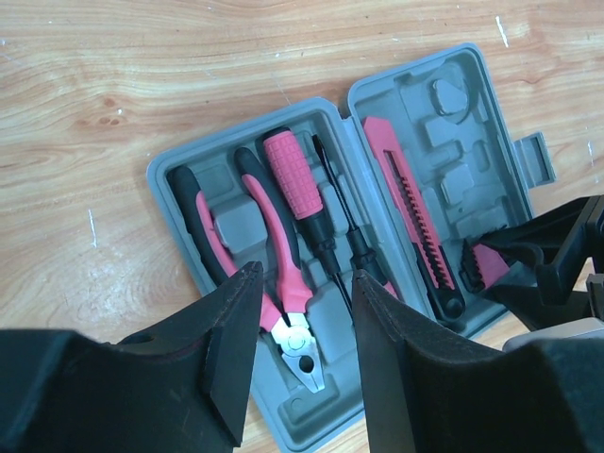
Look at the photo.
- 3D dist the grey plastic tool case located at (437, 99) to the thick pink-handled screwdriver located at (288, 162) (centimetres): 13
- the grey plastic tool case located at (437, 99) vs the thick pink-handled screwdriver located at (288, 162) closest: thick pink-handled screwdriver
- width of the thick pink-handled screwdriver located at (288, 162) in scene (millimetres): 18
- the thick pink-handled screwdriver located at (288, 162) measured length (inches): 5
